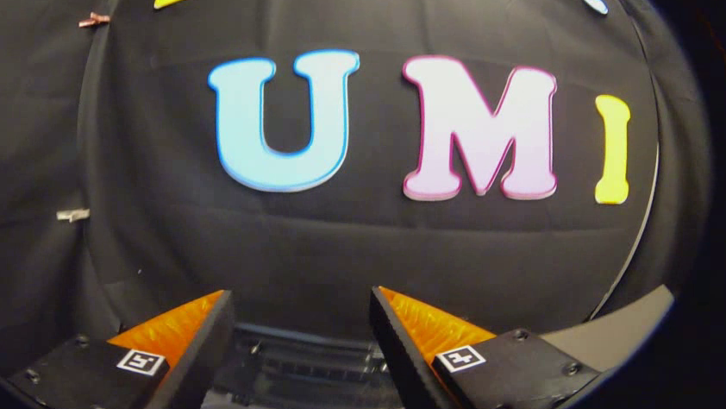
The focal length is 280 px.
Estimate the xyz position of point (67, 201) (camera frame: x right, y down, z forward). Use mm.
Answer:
(-862, 23, 493)

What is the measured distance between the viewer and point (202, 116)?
0.529m

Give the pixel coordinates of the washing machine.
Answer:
[304,381]

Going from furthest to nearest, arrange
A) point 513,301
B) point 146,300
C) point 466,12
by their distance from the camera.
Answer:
1. point 146,300
2. point 513,301
3. point 466,12

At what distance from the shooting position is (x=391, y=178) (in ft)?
1.785

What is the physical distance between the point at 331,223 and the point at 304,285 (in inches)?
7.14

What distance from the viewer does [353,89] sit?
0.506 m

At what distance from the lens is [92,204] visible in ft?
1.867

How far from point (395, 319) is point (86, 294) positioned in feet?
3.456

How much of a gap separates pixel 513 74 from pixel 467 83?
0.119 metres

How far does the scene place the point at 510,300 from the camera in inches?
23.34

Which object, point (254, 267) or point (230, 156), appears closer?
point (230, 156)

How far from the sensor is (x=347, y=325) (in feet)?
2.065

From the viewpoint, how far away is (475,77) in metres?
0.485

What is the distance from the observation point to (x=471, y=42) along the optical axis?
1.527 ft

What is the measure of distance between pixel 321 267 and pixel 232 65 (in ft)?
1.809

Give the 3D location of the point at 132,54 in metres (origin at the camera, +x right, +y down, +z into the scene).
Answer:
(-0.635, -0.485, 0.488)

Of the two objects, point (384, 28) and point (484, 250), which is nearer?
point (384, 28)
